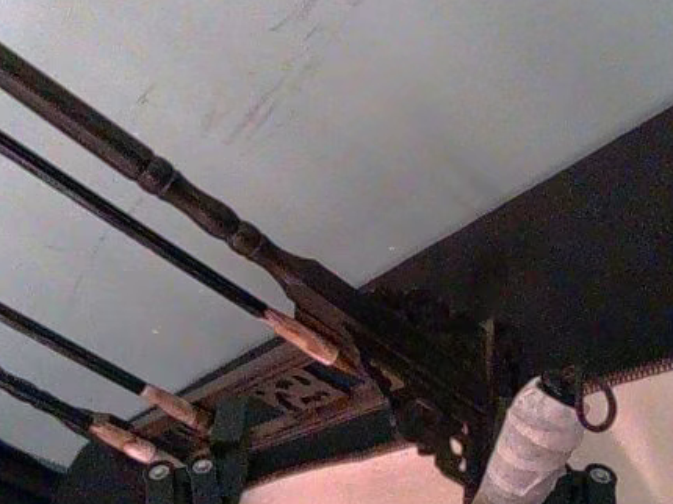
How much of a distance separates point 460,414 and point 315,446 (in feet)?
0.564

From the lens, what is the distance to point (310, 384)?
1.024 feet

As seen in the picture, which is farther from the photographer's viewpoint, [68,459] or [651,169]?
[68,459]

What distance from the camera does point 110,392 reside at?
78.7cm

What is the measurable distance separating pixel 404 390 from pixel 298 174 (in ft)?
0.710

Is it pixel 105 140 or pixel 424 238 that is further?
pixel 424 238

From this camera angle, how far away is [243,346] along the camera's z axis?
0.634 metres

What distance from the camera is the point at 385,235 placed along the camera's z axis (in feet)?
1.532

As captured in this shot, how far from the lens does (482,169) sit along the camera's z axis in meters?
0.401

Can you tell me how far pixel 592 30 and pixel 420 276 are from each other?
0.201 metres

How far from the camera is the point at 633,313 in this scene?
0.282 meters

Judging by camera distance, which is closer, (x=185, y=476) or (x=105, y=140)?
(x=185, y=476)

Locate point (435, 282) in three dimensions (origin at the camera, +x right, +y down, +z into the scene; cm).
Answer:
(6.9, 2.1, 42.7)

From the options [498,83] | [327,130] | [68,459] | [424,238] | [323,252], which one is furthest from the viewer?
[68,459]

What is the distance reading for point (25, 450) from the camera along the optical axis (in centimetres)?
102.6

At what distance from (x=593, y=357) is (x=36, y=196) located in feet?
1.459

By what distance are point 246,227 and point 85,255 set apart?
385 mm

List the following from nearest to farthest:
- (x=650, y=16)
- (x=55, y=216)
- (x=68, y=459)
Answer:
(x=650, y=16) → (x=55, y=216) → (x=68, y=459)

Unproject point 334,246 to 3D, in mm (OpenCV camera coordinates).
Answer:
(-2, -5, 488)

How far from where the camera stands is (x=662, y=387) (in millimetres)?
248

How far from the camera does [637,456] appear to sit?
0.793 ft

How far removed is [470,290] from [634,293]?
11.6 centimetres

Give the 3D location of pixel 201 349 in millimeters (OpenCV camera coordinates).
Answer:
(-142, 102, 656)
